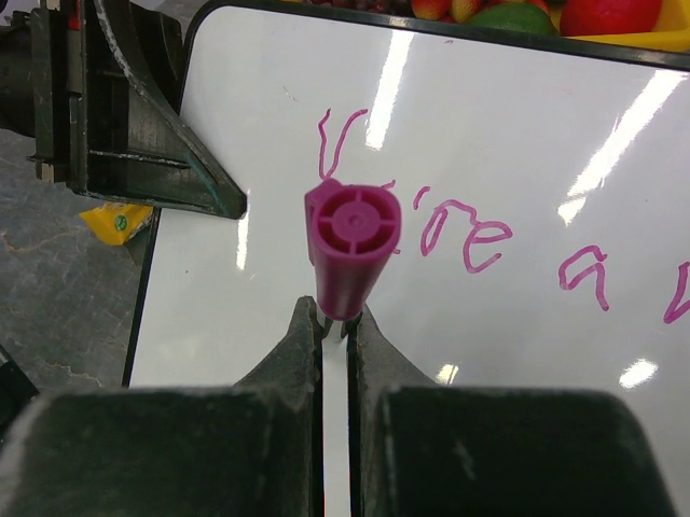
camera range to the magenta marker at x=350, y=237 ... 6 cm.
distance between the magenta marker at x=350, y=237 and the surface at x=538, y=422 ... 4 cm.
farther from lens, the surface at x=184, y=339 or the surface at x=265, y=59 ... The surface at x=184, y=339.
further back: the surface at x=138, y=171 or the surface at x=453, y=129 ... The surface at x=138, y=171.
